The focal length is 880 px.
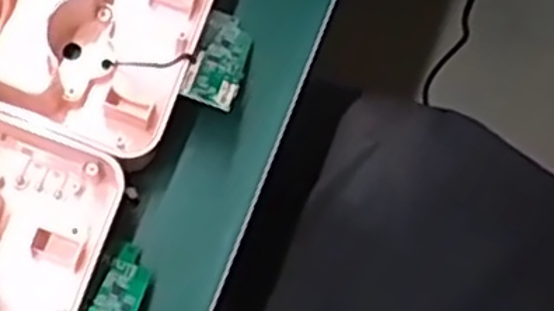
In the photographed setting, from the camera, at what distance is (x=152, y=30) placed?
40.4 centimetres

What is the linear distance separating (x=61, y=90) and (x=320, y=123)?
0.917 feet

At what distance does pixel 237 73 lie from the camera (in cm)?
38.5

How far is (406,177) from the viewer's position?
554 millimetres

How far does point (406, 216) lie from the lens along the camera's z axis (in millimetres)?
542

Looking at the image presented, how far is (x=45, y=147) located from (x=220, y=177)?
0.264 ft

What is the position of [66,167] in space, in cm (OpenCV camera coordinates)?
(-9.3, 0.5, 38.6)

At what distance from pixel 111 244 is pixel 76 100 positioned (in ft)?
0.220

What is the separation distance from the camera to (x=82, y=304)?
1.173 feet

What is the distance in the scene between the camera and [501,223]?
544mm

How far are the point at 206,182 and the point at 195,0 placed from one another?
84mm

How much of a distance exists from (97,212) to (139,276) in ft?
0.118

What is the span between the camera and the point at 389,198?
0.547 metres

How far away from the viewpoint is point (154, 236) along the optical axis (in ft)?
1.290

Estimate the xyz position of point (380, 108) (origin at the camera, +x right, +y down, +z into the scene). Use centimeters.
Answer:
(6.7, -3.1, 59.4)

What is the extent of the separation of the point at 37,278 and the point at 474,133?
1.110 feet

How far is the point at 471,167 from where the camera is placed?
57.0cm

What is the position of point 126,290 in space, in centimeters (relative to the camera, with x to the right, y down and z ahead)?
(-6.3, 5.7, 36.8)
